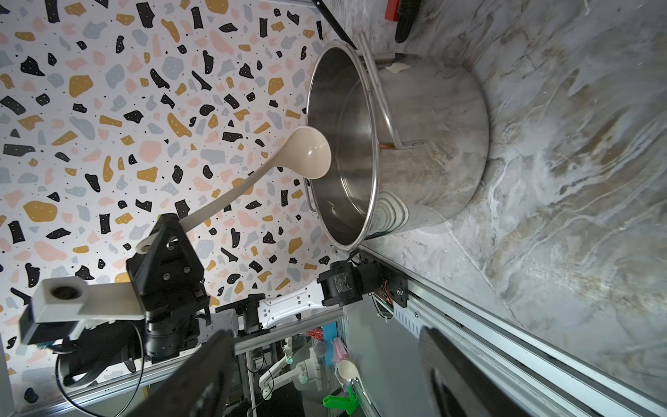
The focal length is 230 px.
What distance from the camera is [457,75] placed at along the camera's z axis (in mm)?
284

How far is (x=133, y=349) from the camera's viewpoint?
29.5 centimetres

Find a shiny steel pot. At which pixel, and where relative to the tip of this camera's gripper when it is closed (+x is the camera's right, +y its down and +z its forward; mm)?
(426, 151), offset (106, -107, 160)

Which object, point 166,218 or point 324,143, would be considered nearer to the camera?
point 166,218

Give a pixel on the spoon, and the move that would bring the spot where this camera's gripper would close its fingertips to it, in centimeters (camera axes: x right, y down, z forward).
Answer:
(312, 153), offset (-2.5, -12.5, 25.4)

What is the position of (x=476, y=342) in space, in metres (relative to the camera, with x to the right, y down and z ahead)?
(0.217, 0.185, 0.342)

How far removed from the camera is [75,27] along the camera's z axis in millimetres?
584

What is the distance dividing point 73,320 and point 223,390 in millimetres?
239

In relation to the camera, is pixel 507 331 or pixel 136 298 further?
pixel 507 331

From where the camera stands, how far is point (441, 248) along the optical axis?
385 mm

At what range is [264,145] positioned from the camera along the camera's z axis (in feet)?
2.503

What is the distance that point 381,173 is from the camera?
23.3cm

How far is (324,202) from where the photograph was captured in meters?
0.450

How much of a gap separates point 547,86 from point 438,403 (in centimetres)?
28.8

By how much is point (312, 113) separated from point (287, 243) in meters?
0.505

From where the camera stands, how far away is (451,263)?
0.369 metres

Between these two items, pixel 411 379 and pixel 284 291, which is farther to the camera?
pixel 284 291

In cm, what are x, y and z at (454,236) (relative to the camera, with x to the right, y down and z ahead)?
(19.2, 4.1, 35.5)

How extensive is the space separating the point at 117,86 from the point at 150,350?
2.191ft
